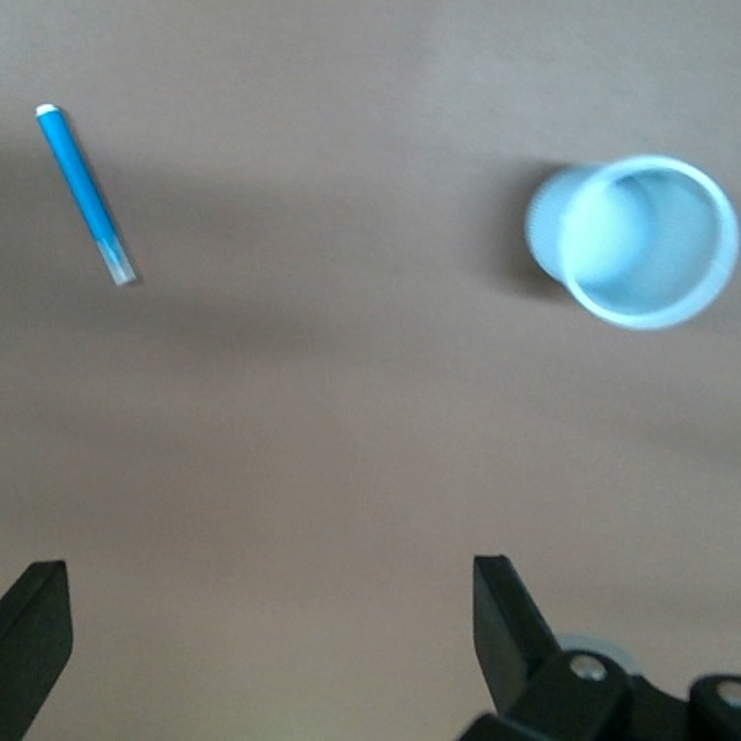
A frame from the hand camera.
**Question:** Calculate the gripper-frame translation, excluding approach, that aligns the gripper with the blue cup. In inches, please. Number only. Positive means right and down.
**Answer:** 8.5, -3.3

**Question:** By how much, and which way, is the blue marker near 52,121 off to the side of the gripper? In inches, please. Number only. Positive means right.
**Answer:** -6.4

**Question:** How deep is the blue cup relative to the fingertips, in the gripper's pointing direction? In inches, please. Number only.
**Answer:** 10.9

**Question:** How far does the blue marker near 52,121 lie from the point of view of this shot? In inches, please. Number only.
**Answer:** 17.8

